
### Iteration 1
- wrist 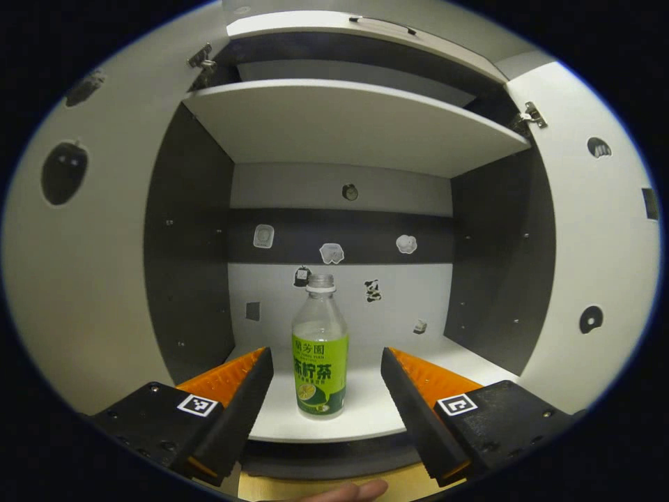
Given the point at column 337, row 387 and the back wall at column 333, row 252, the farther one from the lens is the back wall at column 333, row 252.
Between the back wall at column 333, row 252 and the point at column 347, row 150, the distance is 214 millimetres.

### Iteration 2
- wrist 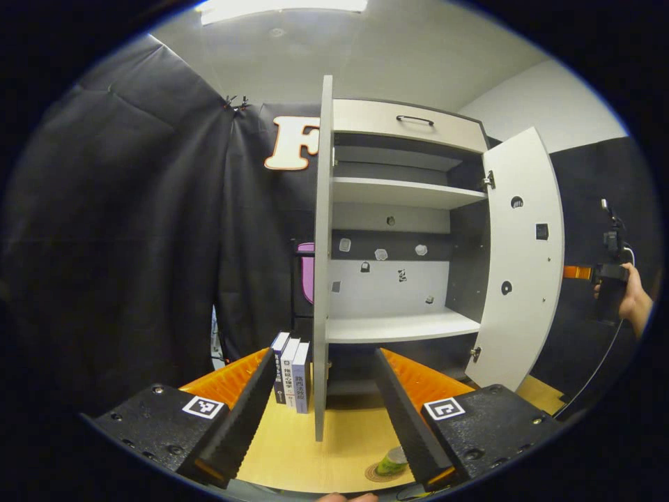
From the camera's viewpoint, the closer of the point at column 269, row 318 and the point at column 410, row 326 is the point at column 410, row 326.
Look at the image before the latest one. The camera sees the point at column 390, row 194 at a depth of 433 millimetres.

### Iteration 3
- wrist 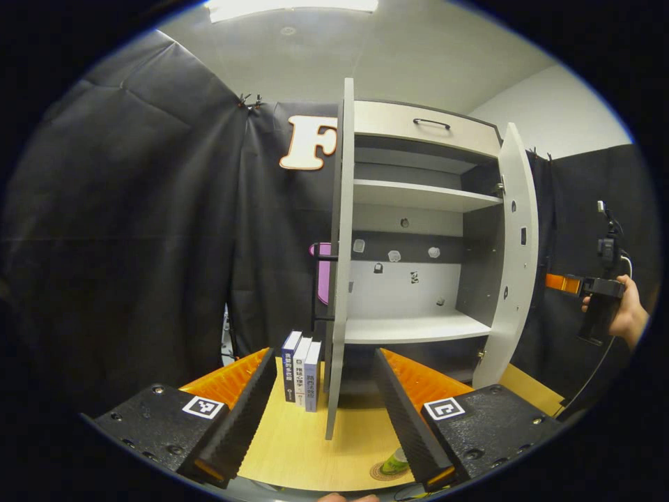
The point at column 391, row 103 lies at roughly 509 millimetres from the camera.
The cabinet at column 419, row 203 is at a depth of 696 millimetres.

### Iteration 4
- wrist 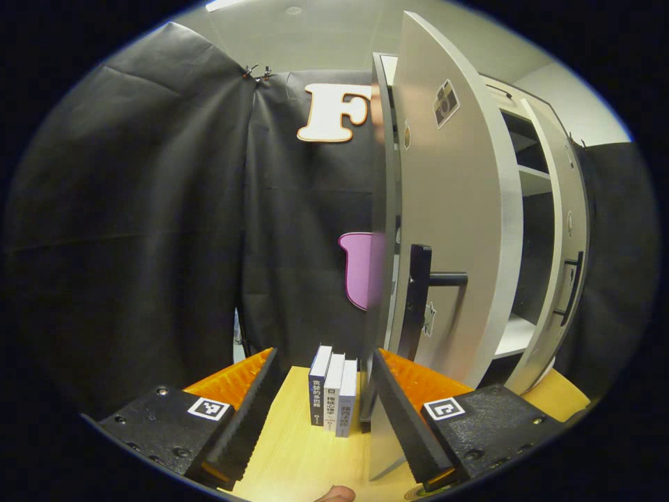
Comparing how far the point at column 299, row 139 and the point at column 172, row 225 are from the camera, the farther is the point at column 299, row 139.
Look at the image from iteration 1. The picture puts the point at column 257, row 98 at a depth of 191 millimetres.
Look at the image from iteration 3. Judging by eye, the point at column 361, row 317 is 720 millimetres from the camera.
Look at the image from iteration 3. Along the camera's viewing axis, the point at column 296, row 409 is 571 millimetres out.
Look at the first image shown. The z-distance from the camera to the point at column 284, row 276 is 405 millimetres.
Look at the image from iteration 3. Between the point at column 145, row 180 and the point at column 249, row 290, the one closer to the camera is the point at column 145, row 180.
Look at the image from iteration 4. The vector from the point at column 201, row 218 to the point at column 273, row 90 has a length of 650 millimetres.
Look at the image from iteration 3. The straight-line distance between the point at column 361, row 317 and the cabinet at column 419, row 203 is 479 millimetres.
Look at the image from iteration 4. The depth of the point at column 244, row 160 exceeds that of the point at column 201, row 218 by 149 millimetres.
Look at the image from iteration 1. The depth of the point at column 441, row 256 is 451 millimetres.
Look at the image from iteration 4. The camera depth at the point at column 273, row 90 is 633 millimetres.
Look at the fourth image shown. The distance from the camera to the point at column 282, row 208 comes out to 688 millimetres.
